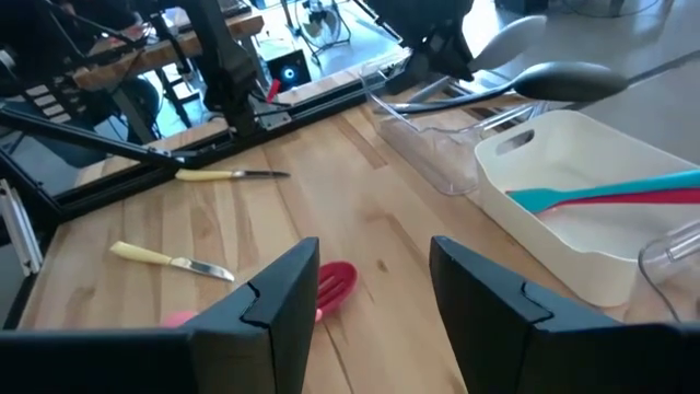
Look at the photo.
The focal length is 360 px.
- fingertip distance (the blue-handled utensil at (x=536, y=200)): 343 millimeters.
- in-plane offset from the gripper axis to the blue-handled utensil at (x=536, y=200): Right: 196 millimeters, down: 88 millimeters.
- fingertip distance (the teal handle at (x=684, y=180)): 346 millimeters.
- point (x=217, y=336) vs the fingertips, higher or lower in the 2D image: Lower.
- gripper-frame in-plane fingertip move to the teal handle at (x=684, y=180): Right: 281 millimeters, down: 41 millimeters.
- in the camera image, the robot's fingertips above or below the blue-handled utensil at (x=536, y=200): Below.
